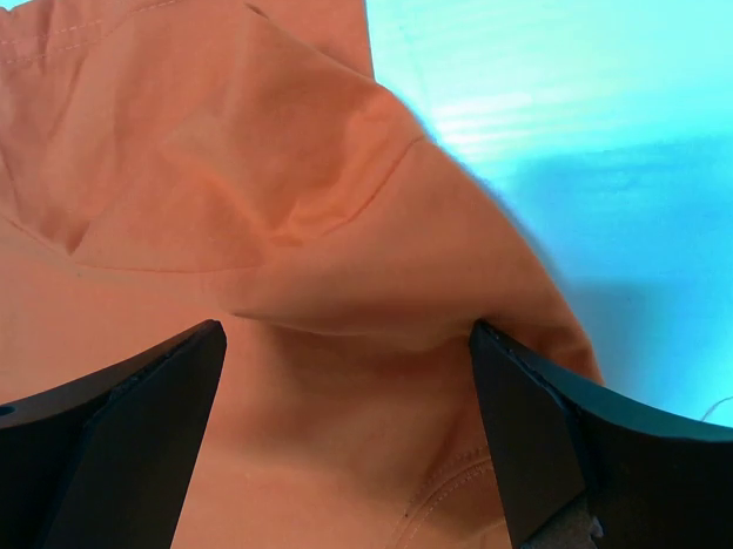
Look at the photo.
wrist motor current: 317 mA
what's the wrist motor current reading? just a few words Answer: 317 mA
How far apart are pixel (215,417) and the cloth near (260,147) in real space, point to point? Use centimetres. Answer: Approximately 11.0cm.
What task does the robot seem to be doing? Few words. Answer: Handling a garment, maybe folding it
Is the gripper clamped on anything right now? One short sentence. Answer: No, the jaws are open with nothing clamped between them.
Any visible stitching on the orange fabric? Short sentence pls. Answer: Yes, there are lines of stitching along its seams.
